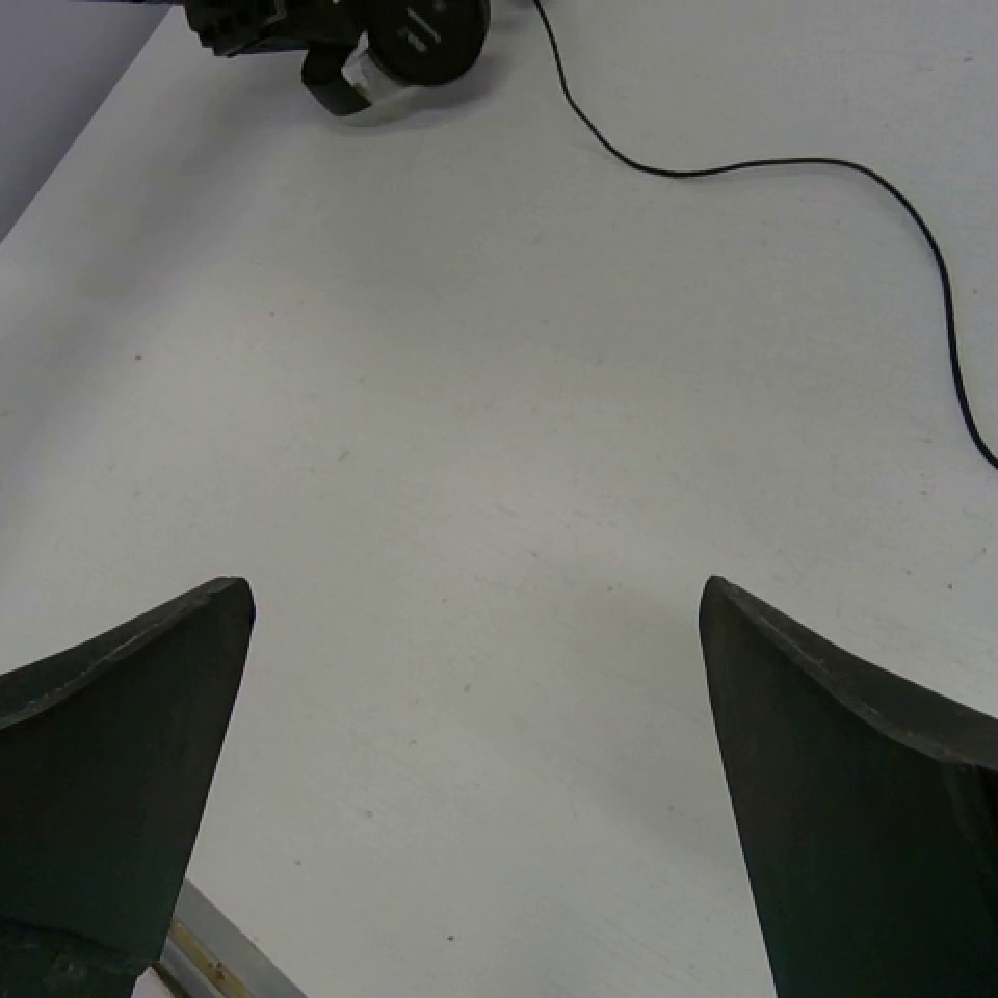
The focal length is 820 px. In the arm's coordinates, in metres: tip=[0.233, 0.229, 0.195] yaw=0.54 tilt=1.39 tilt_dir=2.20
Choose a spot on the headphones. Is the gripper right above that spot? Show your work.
Headphones: pixel (371, 50)
Where the gripper would land: (688, 768)
Gap right in the picture: about -0.128 m
Gap up in the picture: about 0.389 m
Picture right, in the arm's axes = (cos(yaw), sin(yaw)) = (cos(0.54), sin(0.54)) = (0.858, 0.514)
Picture up, in the arm's axes = (-sin(yaw), cos(yaw)) = (-0.514, 0.858)
Move = gap right * picture right + gap up * picture up = -0.128 * (0.858, 0.514) + 0.389 * (-0.514, 0.858) = (-0.310, 0.268) m
Target = tip + move = (0.233, 0.229) + (-0.310, 0.268) = (-0.077, 0.497) m
Distance to move = sqrt((-0.310)^2 + 0.268^2) = 0.410 m
Lined up (within 0.02 m)? 0.410 >= 0.02, so no
